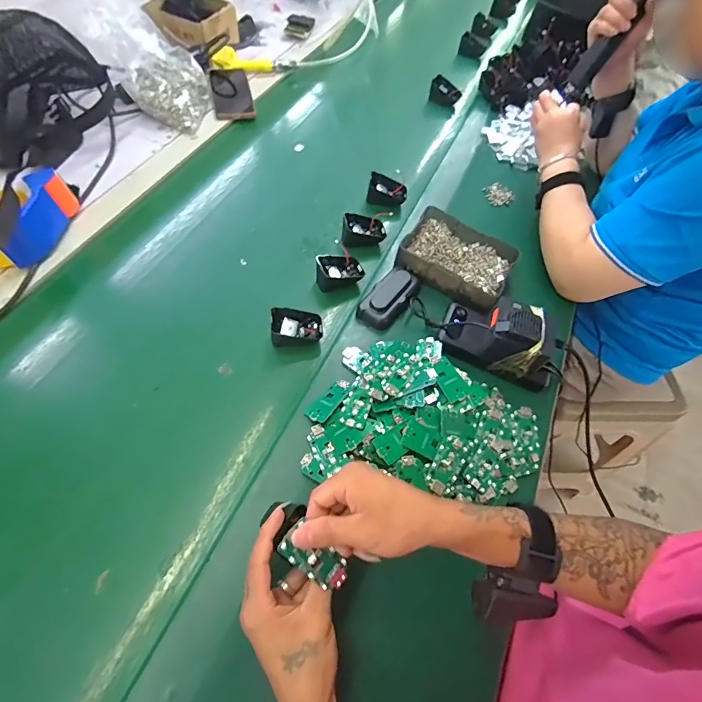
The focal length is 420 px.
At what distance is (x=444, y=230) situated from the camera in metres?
0.66

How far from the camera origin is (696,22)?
519 millimetres

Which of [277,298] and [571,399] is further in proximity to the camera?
[571,399]

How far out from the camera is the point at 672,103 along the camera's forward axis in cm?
66.5

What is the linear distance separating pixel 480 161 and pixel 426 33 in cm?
89.9

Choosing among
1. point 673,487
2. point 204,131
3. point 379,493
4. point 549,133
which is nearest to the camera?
point 379,493

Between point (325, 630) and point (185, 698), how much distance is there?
14.0cm

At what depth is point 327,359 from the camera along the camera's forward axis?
1.780 feet

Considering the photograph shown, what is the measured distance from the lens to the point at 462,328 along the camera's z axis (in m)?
0.55

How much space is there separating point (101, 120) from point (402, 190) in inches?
21.76

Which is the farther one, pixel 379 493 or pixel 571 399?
pixel 571 399

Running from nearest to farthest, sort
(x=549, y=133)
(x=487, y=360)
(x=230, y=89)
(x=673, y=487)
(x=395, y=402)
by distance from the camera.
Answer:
(x=395, y=402) → (x=487, y=360) → (x=549, y=133) → (x=230, y=89) → (x=673, y=487)

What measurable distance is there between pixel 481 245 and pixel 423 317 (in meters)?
0.17

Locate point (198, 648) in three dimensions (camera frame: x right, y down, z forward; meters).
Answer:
(-0.135, 0.263, 0.368)

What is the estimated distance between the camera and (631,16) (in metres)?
0.59

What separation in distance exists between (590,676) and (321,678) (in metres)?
0.22

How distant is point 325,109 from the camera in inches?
34.72

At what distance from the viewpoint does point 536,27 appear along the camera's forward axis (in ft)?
3.62

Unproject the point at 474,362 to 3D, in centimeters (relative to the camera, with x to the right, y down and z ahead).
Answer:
(16.5, 1.5, 55.4)

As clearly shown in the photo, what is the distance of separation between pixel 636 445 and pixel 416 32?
4.749 feet

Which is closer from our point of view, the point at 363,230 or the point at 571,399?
the point at 363,230

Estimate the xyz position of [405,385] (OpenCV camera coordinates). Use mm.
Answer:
(66, 42, 499)

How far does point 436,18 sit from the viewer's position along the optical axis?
1413mm
